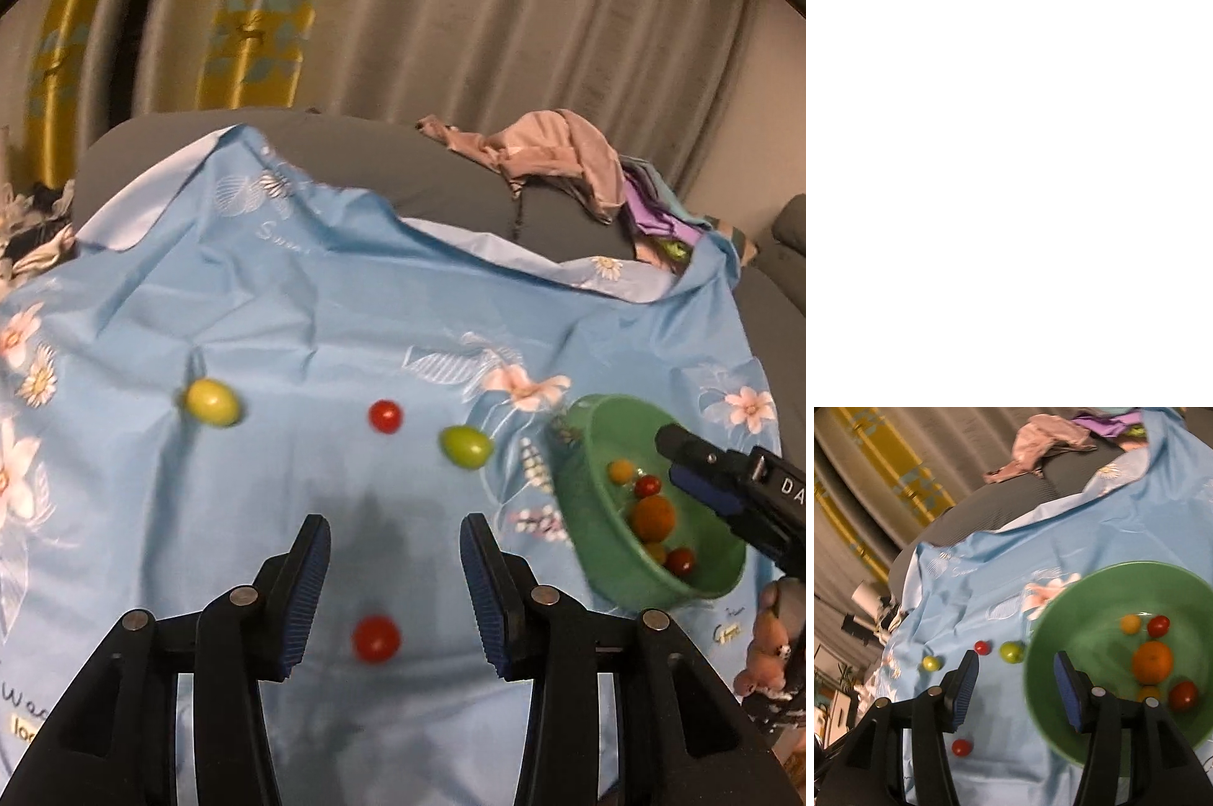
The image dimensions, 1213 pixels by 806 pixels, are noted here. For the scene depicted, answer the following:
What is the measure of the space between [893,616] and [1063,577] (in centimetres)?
76.3

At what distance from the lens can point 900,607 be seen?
0.76 meters

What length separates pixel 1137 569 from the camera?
0.576ft

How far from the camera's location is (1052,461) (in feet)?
1.44

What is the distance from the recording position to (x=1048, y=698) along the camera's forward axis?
0.542 ft

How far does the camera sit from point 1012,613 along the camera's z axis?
33.1cm

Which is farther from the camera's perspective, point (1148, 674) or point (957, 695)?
point (1148, 674)

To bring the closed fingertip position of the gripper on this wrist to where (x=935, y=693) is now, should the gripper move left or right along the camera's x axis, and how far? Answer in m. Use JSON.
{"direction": "left", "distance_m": 0.040}

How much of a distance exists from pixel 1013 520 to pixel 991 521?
67 millimetres

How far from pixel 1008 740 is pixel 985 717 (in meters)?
0.06

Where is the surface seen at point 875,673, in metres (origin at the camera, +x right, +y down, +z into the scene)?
(-0.685, 0.331, 0.708)

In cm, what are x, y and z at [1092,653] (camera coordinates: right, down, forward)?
(9.8, 5.9, 21.7)

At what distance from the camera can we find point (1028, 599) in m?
0.31

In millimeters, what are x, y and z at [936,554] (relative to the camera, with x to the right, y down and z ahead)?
(-269, -181, 598)

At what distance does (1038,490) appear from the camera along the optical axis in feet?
1.58

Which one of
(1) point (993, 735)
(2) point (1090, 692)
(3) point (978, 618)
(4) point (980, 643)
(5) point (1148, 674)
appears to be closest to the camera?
(2) point (1090, 692)

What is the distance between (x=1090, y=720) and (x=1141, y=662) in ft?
0.41

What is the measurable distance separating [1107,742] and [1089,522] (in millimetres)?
464

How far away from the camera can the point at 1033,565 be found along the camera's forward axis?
16.30 inches

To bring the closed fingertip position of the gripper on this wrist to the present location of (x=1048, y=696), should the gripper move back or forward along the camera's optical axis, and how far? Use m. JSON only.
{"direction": "forward", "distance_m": 0.038}

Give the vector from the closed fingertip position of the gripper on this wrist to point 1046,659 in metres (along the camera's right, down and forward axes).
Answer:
(0.031, 0.020, 0.067)

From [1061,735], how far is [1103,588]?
0.17 m

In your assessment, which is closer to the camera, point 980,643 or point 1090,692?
point 1090,692

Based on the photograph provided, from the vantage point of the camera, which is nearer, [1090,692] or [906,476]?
[1090,692]

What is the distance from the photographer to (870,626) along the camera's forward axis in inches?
47.01

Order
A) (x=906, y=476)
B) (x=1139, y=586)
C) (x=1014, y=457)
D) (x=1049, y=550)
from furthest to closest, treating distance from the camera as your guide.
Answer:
1. (x=906, y=476)
2. (x=1014, y=457)
3. (x=1049, y=550)
4. (x=1139, y=586)

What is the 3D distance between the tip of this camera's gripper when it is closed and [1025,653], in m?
0.05
